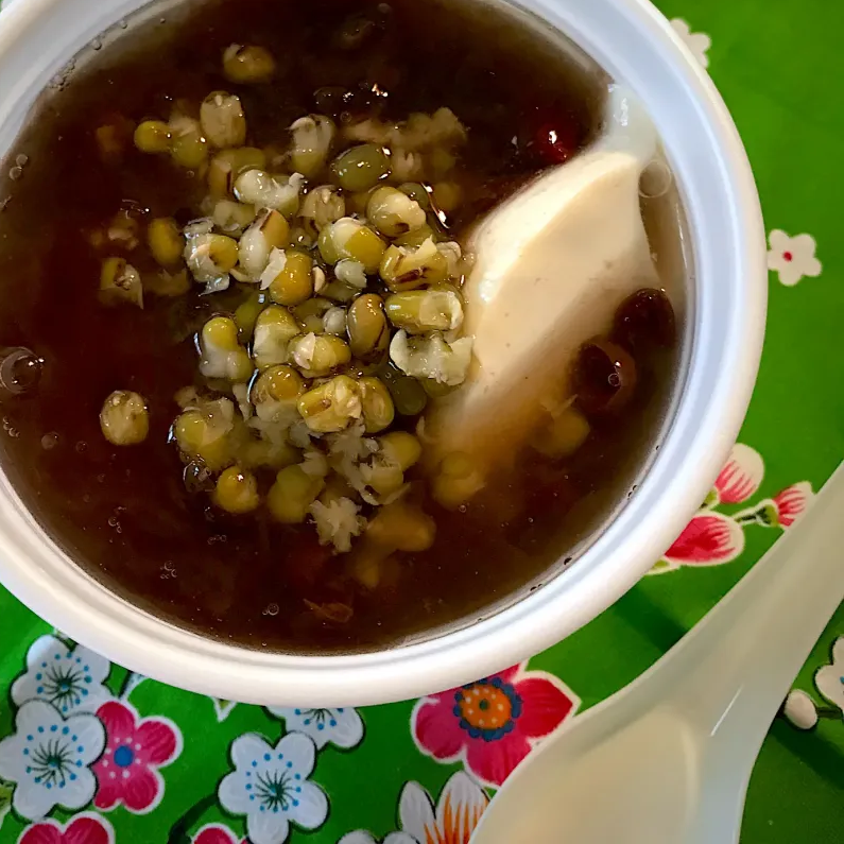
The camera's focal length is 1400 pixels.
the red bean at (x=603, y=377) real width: 1.0 cm
